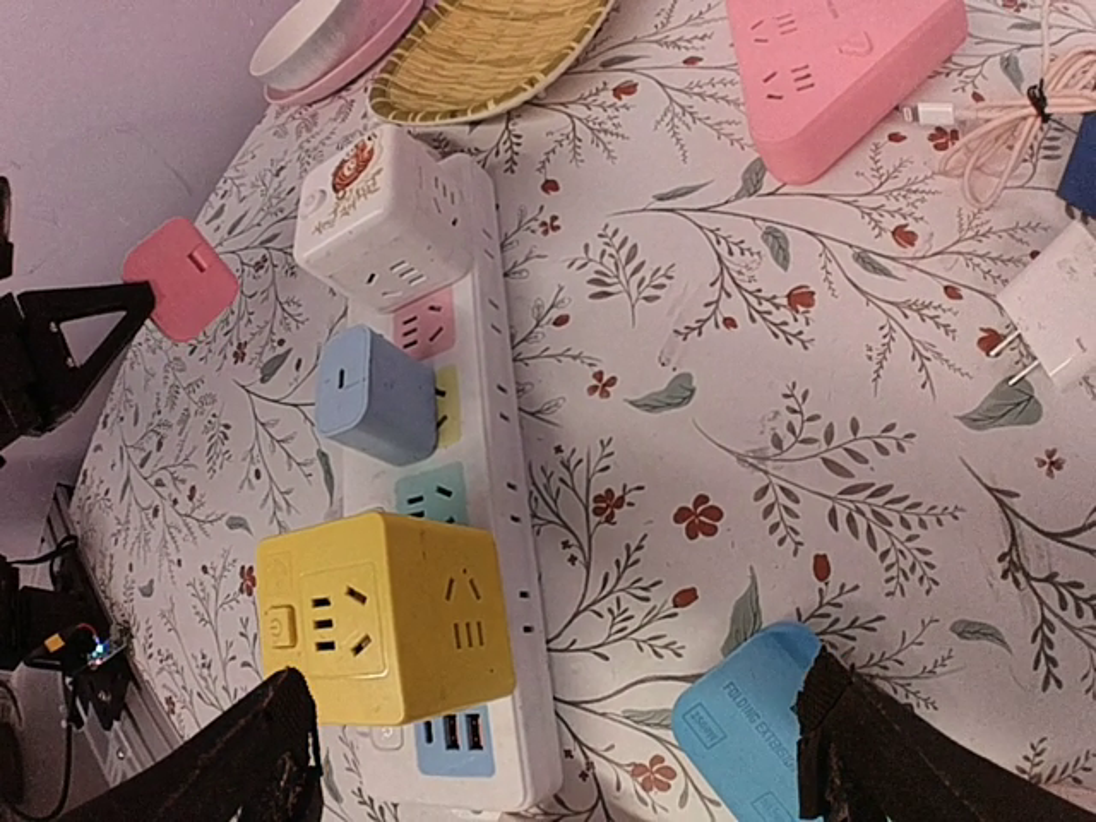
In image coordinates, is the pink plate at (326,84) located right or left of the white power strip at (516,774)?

Left

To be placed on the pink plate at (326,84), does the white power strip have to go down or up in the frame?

Up

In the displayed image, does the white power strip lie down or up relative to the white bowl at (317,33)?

Down

